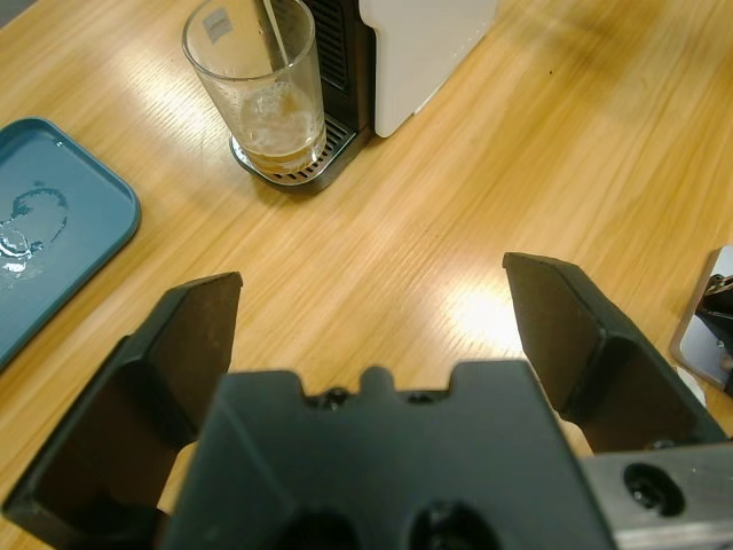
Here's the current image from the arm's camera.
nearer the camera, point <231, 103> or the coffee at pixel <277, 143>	point <231, 103>
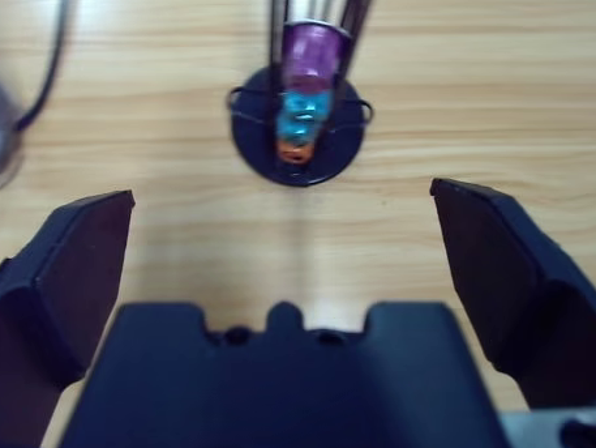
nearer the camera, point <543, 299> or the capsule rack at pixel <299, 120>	point <543, 299>
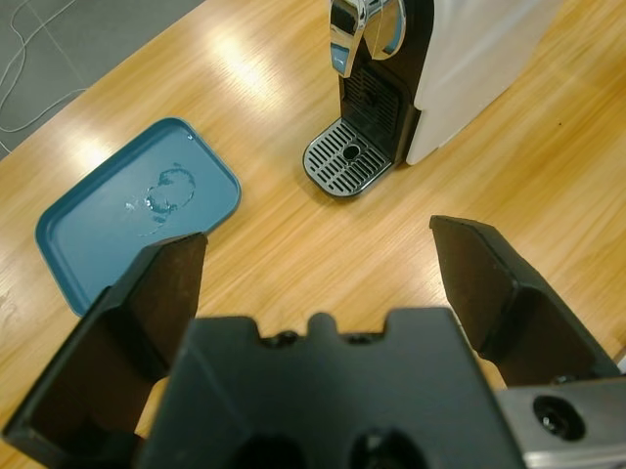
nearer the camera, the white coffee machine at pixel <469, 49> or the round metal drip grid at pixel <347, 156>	the white coffee machine
